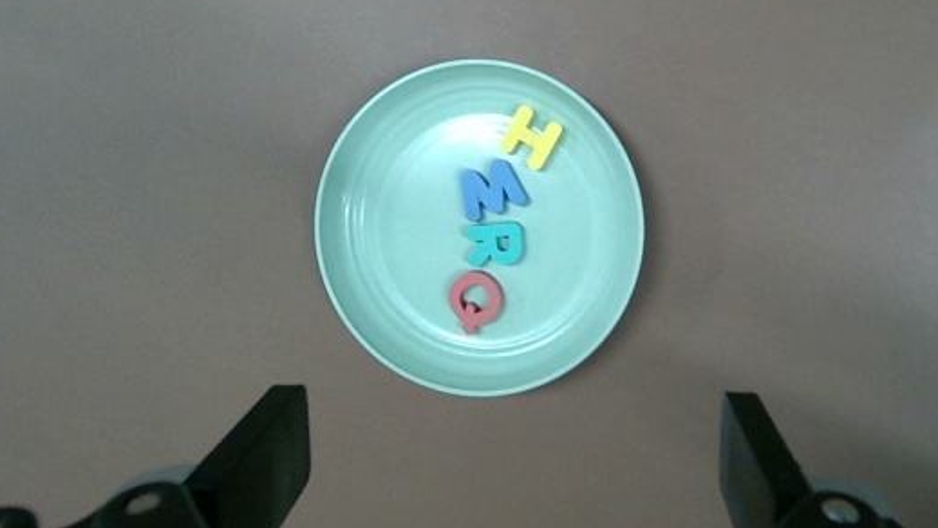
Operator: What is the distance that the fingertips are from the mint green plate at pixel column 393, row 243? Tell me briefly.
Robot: Around 292 millimetres, I'd say.
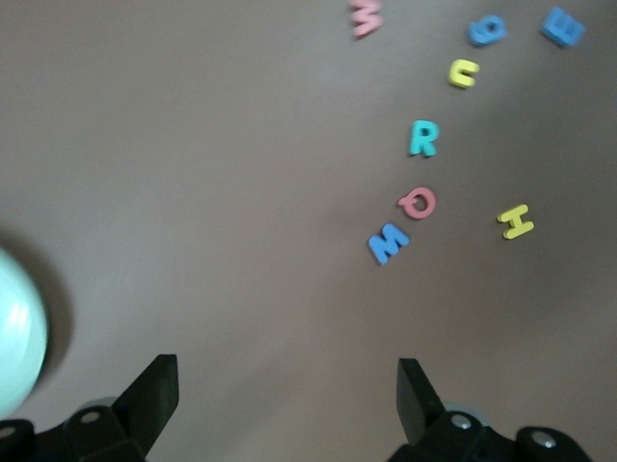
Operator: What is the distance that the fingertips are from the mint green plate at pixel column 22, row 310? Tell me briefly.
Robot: Around 345 millimetres, I'd say.
